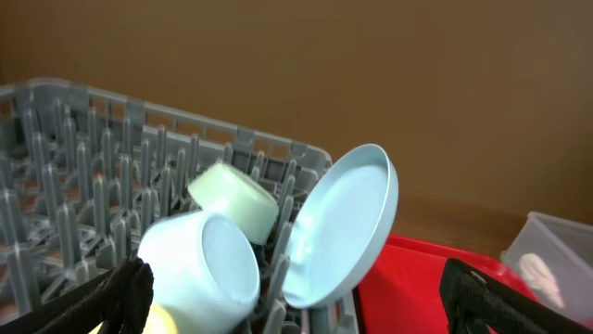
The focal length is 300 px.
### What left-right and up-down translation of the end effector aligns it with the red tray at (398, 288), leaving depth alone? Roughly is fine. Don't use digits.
Right fourteen centimetres and down twenty-six centimetres

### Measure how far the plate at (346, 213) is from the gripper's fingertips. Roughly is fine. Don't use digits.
Twenty-five centimetres

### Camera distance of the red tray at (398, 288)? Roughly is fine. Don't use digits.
Forty-two centimetres

